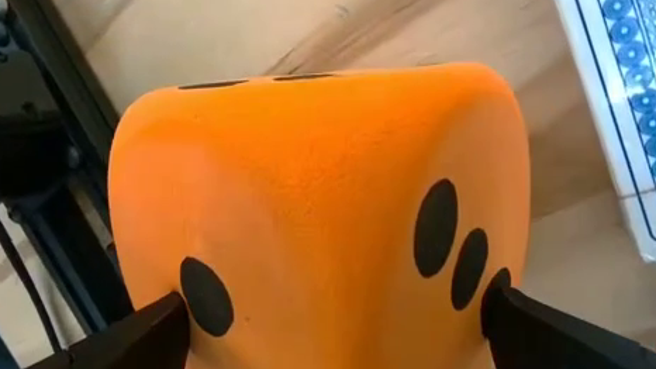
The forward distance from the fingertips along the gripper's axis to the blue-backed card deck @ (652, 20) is 0.5 in.
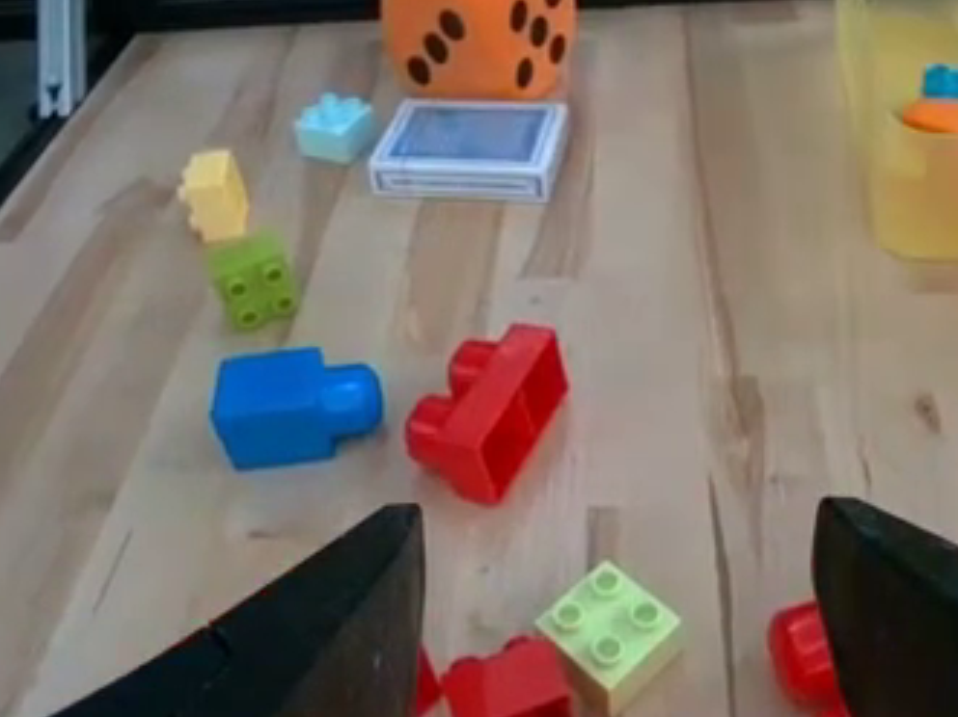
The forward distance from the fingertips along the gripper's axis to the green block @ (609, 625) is 5.6 in.
